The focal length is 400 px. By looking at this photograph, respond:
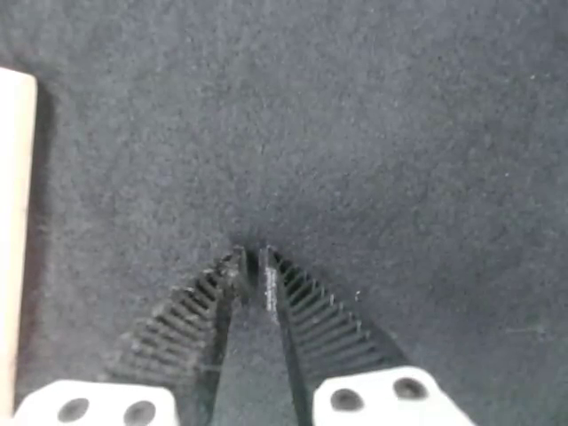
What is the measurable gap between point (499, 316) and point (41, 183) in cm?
14.9

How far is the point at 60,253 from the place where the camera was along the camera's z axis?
0.407ft

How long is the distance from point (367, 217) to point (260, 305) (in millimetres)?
43

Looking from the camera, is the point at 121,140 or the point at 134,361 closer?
the point at 134,361

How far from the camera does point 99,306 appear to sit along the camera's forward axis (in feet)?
0.415

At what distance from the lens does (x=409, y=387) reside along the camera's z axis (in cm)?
7.9

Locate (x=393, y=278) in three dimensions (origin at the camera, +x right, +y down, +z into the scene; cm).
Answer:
(3.6, 2.2, 12.7)

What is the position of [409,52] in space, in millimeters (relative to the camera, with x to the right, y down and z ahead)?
(36, -43, 113)

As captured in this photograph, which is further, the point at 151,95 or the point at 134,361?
the point at 151,95

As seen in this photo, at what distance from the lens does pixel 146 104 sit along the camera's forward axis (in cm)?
11.4

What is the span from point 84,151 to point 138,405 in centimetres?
7.4

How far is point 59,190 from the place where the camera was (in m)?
0.119

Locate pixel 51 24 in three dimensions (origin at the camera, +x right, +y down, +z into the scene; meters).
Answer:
(-0.061, -0.049, 0.108)

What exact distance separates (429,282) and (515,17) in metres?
0.080

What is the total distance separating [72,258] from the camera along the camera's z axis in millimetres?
124

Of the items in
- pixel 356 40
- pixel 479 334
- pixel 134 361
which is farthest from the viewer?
pixel 479 334

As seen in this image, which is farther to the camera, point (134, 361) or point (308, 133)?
point (308, 133)

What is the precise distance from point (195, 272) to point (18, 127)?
0.207 ft

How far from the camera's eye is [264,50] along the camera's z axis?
11.1cm

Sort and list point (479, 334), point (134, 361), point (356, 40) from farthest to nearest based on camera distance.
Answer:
point (479, 334) → point (356, 40) → point (134, 361)

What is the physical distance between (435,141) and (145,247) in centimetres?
9.2

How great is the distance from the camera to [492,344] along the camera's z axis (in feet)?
0.442

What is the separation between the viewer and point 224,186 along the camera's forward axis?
4.72 inches
